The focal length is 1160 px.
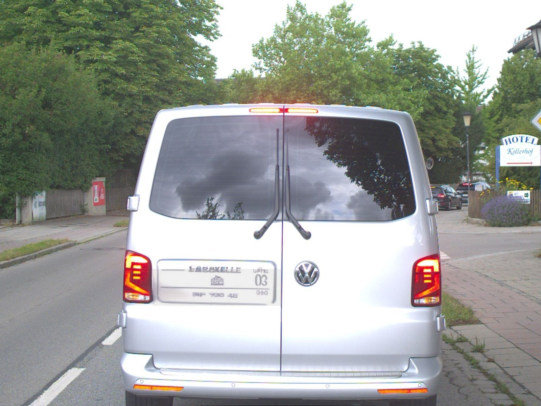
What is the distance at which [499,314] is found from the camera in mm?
13051

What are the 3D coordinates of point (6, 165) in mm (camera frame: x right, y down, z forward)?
(-8404, -1192, 36971)

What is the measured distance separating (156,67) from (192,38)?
14.2 ft

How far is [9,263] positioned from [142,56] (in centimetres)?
2835

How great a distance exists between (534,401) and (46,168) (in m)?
30.9

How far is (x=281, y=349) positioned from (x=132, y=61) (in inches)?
1702

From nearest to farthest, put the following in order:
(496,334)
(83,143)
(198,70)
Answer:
(496,334) → (83,143) → (198,70)

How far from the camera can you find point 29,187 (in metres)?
36.9

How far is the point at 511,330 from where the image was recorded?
1193 centimetres

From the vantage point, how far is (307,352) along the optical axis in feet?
20.2

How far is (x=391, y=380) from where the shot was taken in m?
6.19

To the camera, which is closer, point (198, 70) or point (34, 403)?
point (34, 403)

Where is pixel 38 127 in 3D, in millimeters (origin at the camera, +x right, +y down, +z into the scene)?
(-7251, -2332, 36154)

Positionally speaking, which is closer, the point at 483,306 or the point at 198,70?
the point at 483,306

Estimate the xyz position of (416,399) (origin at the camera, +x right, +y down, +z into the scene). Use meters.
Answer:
(0.77, 1.03, 6.11)

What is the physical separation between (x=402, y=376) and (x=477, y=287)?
9.88 metres

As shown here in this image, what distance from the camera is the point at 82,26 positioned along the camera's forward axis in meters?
50.3

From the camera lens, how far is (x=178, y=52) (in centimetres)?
4972

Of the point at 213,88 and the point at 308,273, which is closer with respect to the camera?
the point at 308,273

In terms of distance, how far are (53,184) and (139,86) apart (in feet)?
33.9

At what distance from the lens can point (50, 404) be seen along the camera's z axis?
7962 millimetres

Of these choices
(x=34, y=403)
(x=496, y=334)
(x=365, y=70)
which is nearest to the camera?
(x=34, y=403)

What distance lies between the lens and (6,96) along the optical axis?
117ft
